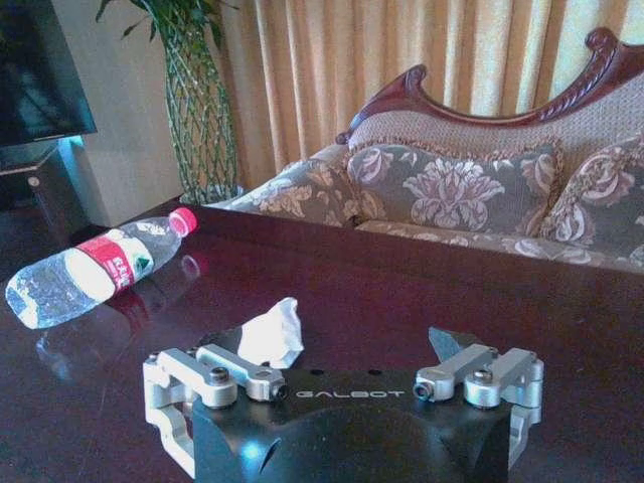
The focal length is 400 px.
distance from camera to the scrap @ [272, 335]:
291 mm
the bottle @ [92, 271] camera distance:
379 mm
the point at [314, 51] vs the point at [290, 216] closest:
The point at [290, 216]
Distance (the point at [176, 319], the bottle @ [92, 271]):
95 mm
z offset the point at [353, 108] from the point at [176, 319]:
1866 mm
